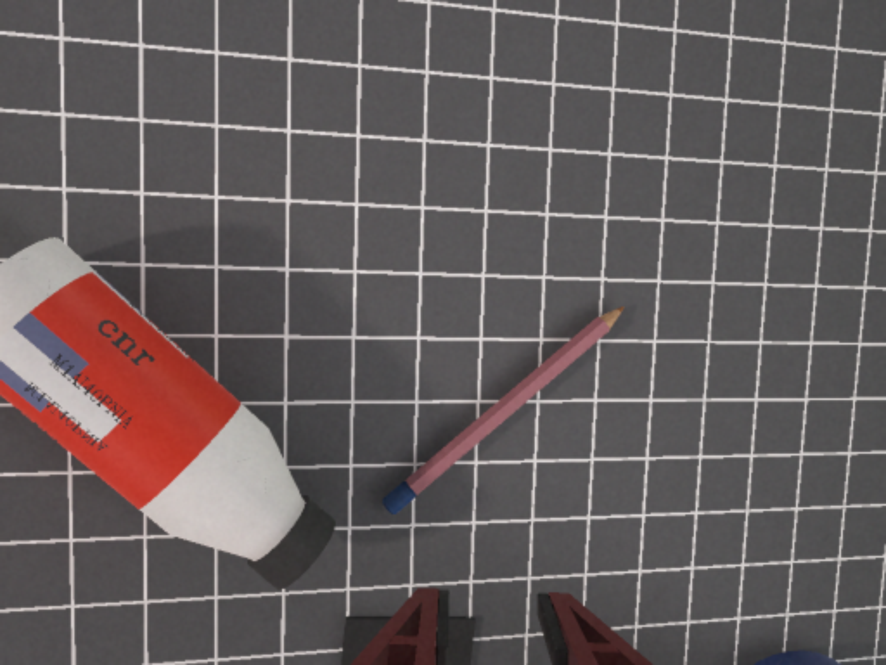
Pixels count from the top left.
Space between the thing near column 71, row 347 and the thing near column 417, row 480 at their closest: 0.023m
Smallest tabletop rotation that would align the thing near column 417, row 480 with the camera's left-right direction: 39 deg
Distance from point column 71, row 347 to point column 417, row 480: 0.129m
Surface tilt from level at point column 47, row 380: 10 deg
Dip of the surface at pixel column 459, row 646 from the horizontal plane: 0 deg
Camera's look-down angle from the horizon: 77 deg
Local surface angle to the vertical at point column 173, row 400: 52 deg
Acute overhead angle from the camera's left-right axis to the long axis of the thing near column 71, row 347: 46 deg
